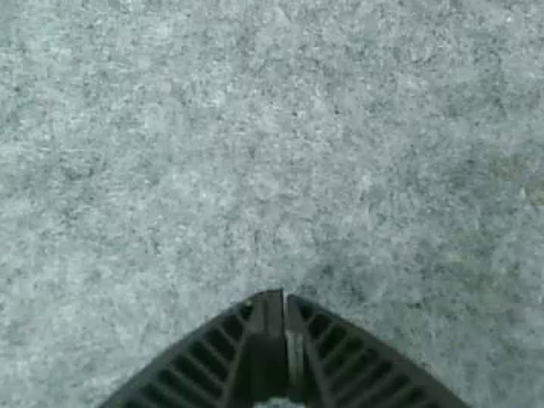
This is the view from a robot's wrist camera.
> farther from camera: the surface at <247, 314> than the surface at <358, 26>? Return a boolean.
False
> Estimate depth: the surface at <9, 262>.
About 164 millimeters.
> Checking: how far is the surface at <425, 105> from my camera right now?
About 173 millimeters.
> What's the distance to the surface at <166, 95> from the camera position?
About 175 millimeters.
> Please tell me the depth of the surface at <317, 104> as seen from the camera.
About 174 millimeters.
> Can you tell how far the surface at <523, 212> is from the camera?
About 164 millimeters.
